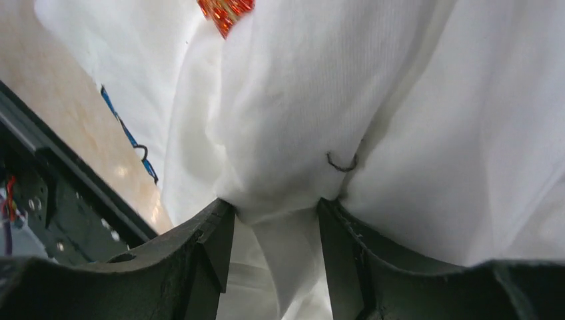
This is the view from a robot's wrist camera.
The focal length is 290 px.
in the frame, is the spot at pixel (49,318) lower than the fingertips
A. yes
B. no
A.
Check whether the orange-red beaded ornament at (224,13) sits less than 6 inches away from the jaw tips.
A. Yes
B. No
A.
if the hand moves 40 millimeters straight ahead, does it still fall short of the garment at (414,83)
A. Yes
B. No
B.
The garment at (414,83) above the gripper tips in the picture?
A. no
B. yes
B.
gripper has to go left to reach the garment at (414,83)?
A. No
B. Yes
A.
